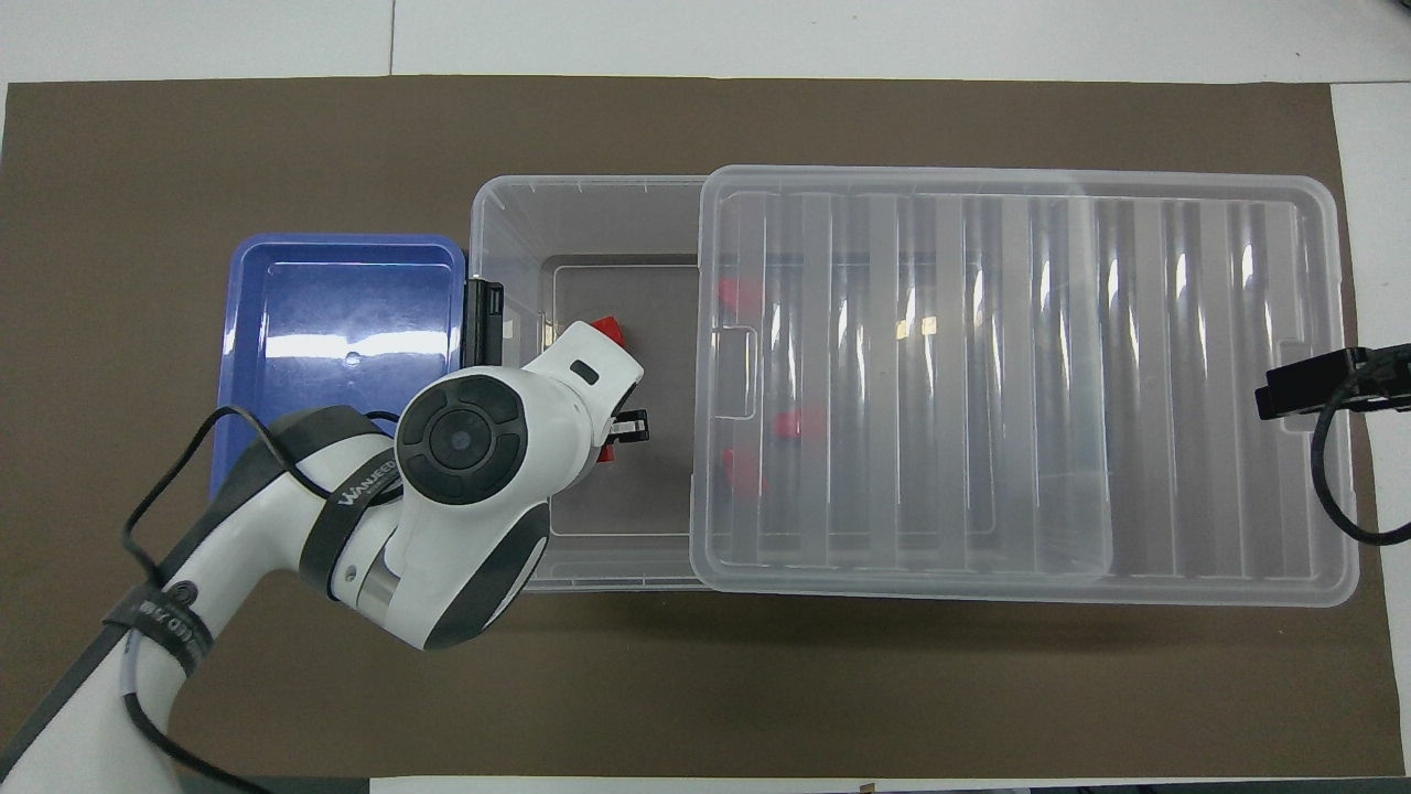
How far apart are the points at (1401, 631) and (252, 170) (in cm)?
139.2
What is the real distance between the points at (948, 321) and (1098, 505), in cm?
20.8
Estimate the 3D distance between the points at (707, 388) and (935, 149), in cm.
45.1
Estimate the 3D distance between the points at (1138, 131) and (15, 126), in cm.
133.2
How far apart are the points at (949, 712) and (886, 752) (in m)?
0.080
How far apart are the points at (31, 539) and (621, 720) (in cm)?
68.9
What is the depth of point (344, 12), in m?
0.914
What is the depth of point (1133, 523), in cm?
66.0
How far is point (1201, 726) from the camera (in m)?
0.815
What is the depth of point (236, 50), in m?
0.915
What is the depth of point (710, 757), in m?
0.815
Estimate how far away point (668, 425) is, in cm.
85.1
